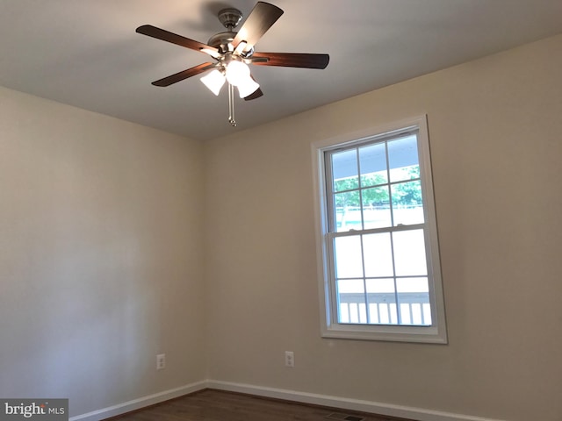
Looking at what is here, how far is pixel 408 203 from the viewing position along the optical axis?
11.0ft

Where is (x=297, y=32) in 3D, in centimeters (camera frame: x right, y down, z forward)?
(10, -108, 263)

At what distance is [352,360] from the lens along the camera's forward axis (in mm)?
3424

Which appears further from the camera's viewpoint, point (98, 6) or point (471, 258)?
point (471, 258)

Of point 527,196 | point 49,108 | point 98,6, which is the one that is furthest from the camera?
point 49,108

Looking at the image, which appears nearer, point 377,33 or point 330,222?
point 377,33

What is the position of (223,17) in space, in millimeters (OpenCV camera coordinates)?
(-318, -1072, 2396)

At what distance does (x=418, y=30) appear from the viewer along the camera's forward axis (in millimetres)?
2643

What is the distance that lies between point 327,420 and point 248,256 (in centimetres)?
162

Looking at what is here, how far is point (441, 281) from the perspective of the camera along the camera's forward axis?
3066mm

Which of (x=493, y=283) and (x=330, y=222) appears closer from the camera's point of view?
(x=493, y=283)

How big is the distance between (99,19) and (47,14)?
262mm

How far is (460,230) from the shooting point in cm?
304

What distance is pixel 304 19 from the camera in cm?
250

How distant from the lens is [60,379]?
10.6ft

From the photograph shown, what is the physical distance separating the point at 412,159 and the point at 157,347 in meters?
2.76

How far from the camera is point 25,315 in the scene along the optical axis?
122 inches

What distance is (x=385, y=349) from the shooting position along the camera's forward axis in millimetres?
3270

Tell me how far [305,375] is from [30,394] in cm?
207

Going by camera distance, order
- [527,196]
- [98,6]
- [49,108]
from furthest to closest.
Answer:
[49,108] → [527,196] → [98,6]

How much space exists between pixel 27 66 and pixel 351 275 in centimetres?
281

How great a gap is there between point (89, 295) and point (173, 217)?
110 centimetres

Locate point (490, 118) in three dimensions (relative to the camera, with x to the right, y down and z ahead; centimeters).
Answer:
(145, -63, 299)
